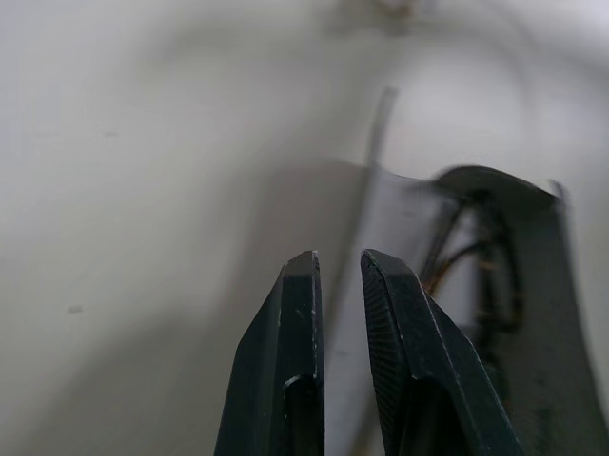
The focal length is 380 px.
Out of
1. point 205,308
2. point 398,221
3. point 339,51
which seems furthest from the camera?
point 339,51

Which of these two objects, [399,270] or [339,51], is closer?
[399,270]

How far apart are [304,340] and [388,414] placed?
0.070ft

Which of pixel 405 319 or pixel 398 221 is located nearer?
pixel 405 319

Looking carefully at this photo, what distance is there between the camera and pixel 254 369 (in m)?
0.063

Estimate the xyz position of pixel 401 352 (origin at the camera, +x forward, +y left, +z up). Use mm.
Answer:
(62, -16, -20)

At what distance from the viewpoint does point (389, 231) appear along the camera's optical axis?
163 mm

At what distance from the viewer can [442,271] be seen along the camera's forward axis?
0.162 metres

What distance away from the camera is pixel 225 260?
14.0cm

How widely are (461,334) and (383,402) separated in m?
0.019

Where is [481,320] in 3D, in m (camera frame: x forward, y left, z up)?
(0.152, -0.072, -0.036)

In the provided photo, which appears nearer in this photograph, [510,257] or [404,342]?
[404,342]

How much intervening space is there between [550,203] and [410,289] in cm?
11.8

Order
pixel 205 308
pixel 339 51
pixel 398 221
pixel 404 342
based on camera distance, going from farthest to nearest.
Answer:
pixel 339 51, pixel 398 221, pixel 205 308, pixel 404 342

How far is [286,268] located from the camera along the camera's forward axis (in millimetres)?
86

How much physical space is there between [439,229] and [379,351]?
0.109m

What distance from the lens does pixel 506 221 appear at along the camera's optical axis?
169 millimetres

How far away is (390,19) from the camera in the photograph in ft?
0.750

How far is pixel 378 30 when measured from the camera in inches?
8.73

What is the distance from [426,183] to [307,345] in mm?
135

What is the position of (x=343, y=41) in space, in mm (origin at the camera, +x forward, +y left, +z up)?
(211, -22, 109)

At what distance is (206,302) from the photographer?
132 millimetres
